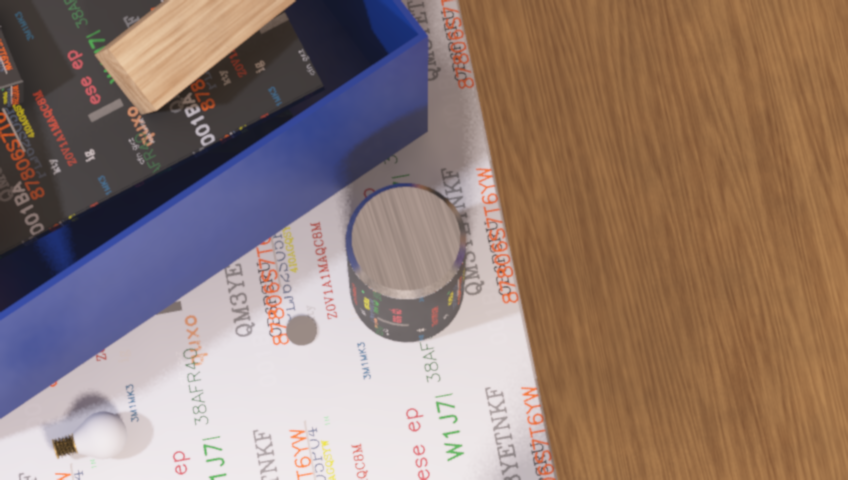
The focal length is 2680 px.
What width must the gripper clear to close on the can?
0.07m, roughly.
